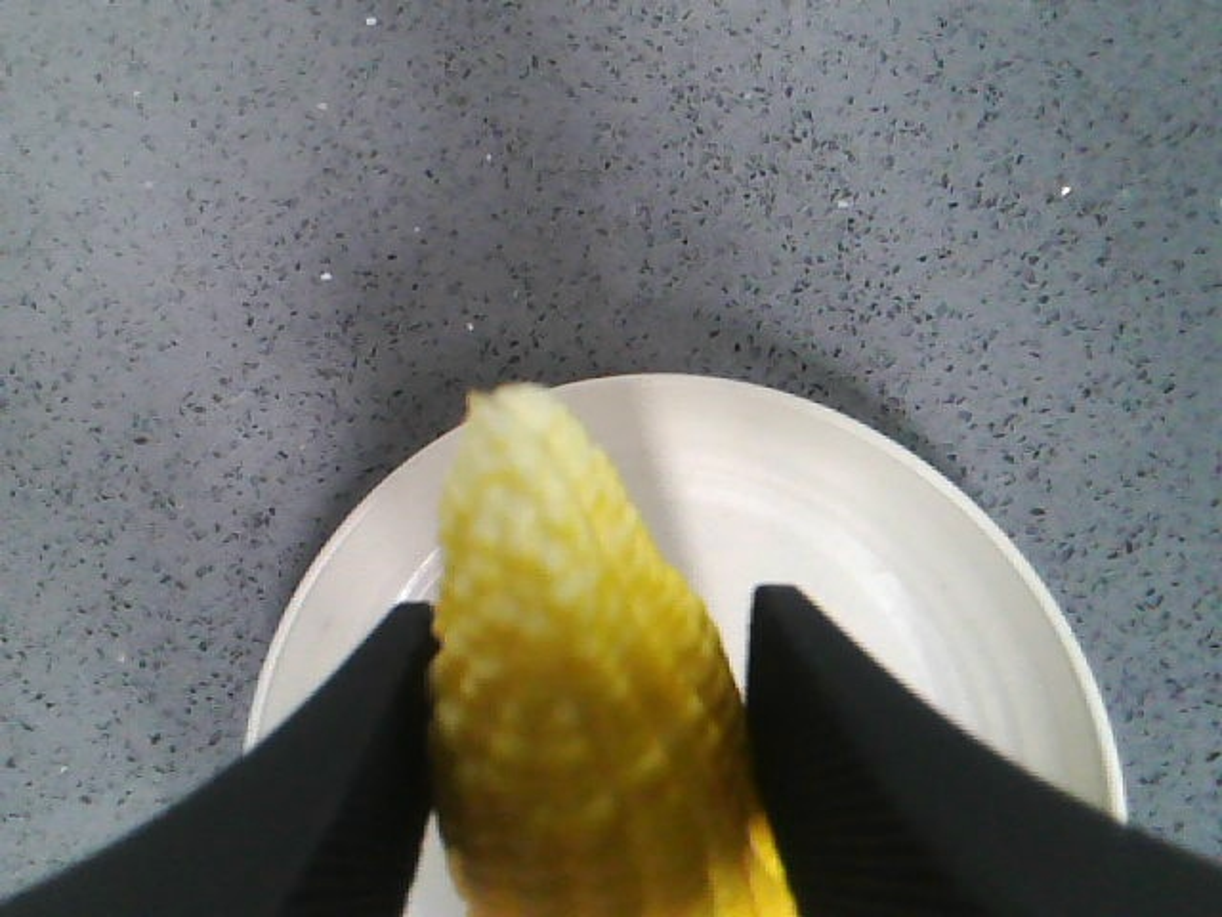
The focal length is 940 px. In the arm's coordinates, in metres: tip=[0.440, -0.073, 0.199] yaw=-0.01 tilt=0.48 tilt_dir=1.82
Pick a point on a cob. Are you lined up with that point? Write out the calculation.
Cob: pixel (573, 648)
Spot straight below the gripper: (591, 654)
Error right in the picture ≈ 0.000 m
Error up in the picture ≈ 0.005 m
Picture right, in the arm's axes = (cos(yaw), sin(yaw)) = (cos(-0.01), sin(-0.01)) = (1.000, -0.010)
Picture up, in the arm's axes = (-sin(yaw), cos(yaw)) = (0.010, 1.000)
Move = error right × picture right + error up × picture up = 0.000 × (1.000, -0.010) + 0.005 × (0.010, 1.000) = (0.000, 0.005) m
Goal = tip + move = (0.440, -0.073) + (0.000, 0.005) = (0.440, -0.068) m
Length of the move = √(0.000² + 0.005²) = 0.005 m
Lined up (within 0.02 m)? 0.005 < 0.02, so yes
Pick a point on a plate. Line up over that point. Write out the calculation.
Plate: pixel (860, 518)
Spot straight below the gripper: (591, 654)
Error right in the picture ≈ 0.053 m
Error up in the picture ≈ 0.016 m
Picture right, in the arm's axes = (cos(yaw), sin(yaw)) = (cos(-0.01), sin(-0.01)) = (1.000, -0.010)
Picture up, in the arm's axes = (-sin(yaw), cos(yaw)) = (0.010, 1.000)
Move = error right × picture right + error up × picture up = 0.053 × (1.000, -0.010) + 0.016 × (0.010, 1.000) = (0.053, 0.015) m
Goal = tip + move = (0.440, -0.073) + (0.053, 0.015) = (0.493, -0.058) m
Length of the move = √(0.053² + 0.015²) = 0.055 m
Lined up already (within 0.02 m)? 0.055 ≥ 0.02, so no
